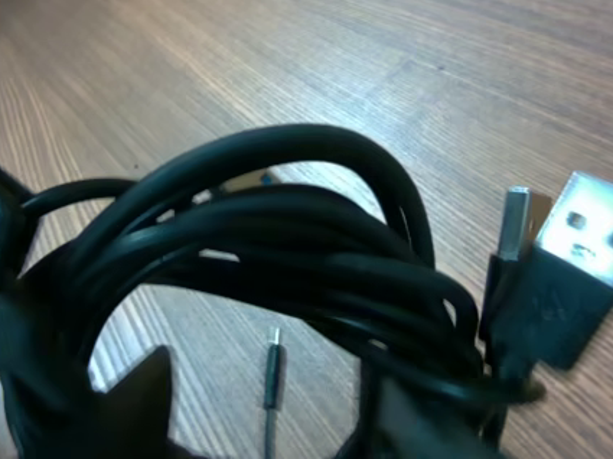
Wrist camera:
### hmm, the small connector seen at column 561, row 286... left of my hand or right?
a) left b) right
b) right

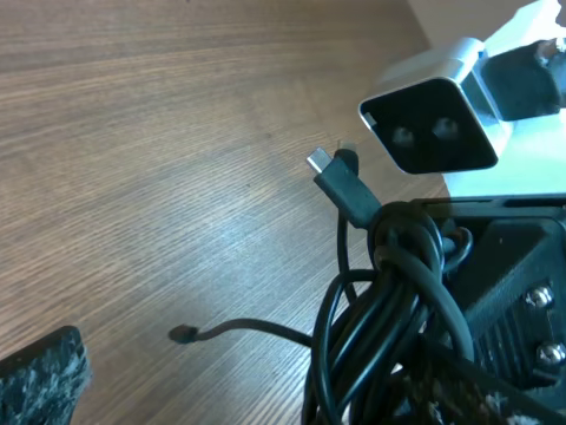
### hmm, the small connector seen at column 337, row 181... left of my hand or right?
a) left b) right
b) right

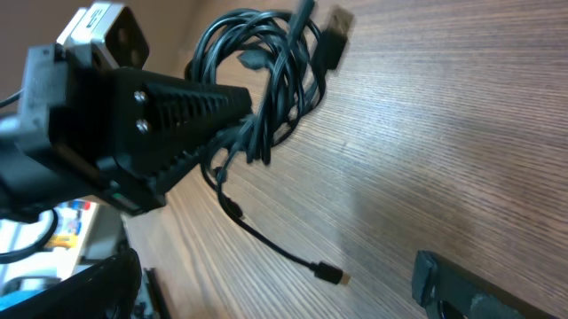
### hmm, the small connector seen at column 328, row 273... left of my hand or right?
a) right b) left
a) right

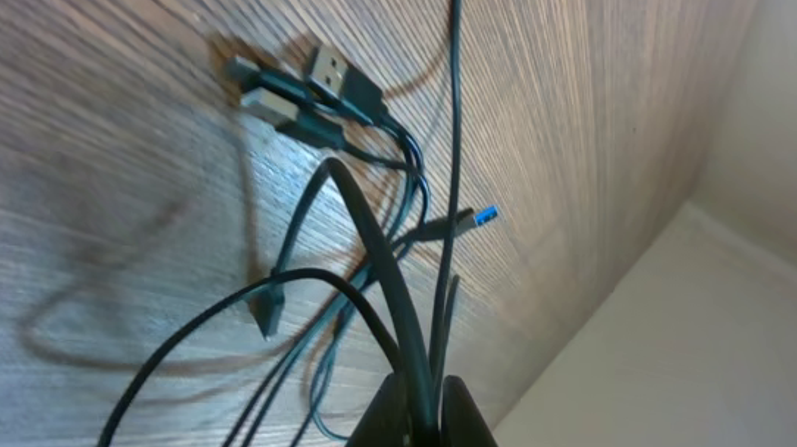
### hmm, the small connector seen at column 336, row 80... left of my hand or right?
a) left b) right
a) left

